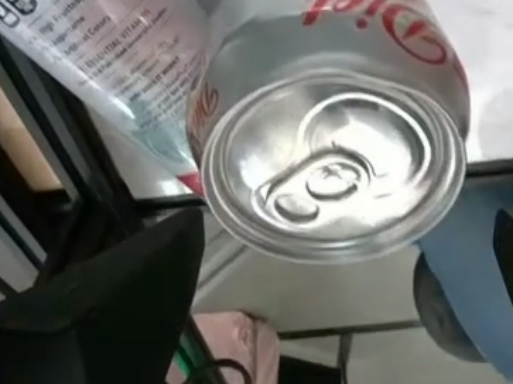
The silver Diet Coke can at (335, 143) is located 3.2cm from the end effector's fingertips.
